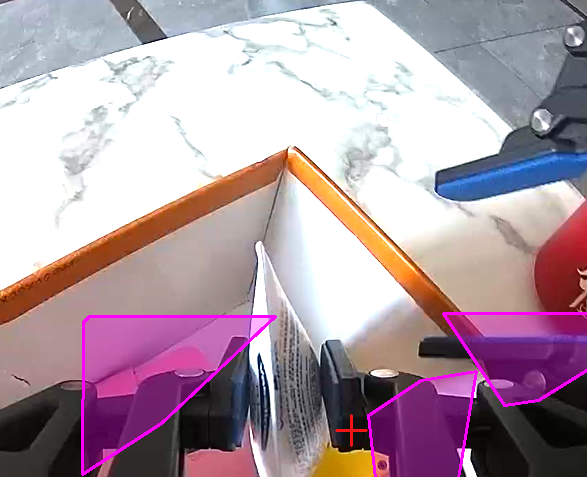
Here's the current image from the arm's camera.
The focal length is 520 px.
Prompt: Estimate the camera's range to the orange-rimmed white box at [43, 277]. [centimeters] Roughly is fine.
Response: 15

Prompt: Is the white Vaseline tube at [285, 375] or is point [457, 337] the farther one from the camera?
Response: point [457, 337]

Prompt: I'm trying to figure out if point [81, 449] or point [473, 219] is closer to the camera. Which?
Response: point [81, 449]

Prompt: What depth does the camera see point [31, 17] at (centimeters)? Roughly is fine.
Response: 104

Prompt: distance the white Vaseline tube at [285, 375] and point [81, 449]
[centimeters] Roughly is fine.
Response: 5

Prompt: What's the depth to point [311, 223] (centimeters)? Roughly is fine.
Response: 20

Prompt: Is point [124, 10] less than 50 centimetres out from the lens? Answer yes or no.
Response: No

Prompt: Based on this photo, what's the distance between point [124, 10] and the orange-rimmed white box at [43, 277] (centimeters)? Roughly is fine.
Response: 115

